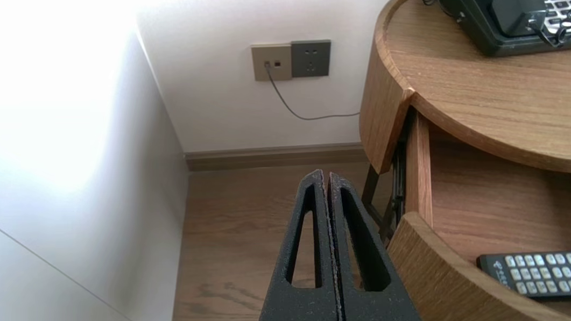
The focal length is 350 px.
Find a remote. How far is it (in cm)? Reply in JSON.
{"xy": [565, 274], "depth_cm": 36.2}
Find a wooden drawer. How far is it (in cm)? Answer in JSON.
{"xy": [491, 205], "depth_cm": 42.9}
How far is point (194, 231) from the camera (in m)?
0.912
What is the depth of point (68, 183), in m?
0.456
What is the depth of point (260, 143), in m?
0.985
